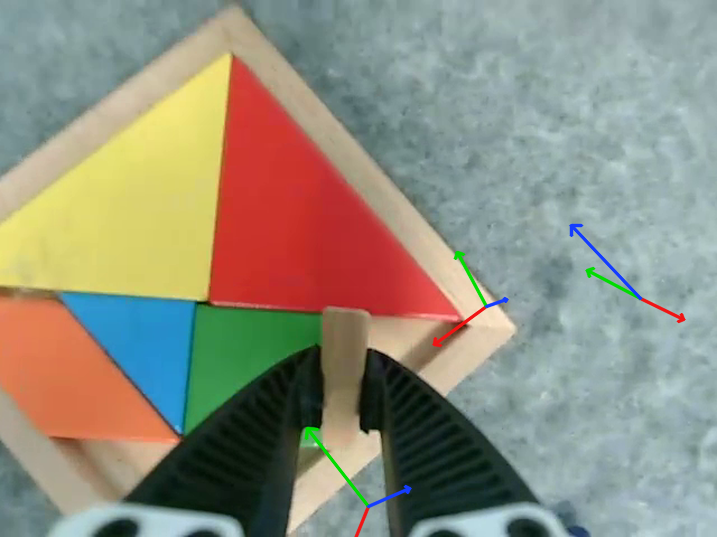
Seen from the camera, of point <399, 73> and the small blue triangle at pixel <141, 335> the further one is point <399, 73>.
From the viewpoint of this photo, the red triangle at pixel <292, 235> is 13.5 cm away.
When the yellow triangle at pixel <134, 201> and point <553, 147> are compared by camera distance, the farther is point <553, 147>.
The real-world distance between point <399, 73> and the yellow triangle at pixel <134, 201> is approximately 8.3 cm.
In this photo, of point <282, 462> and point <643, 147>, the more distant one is point <643, 147>.
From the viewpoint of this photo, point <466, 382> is 14.6 cm away.
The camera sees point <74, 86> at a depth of 14.3 cm.
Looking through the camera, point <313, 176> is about 13.7 cm away.
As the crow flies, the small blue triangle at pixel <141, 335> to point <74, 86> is 7.4 cm.
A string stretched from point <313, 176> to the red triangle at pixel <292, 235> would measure 1.7 cm.
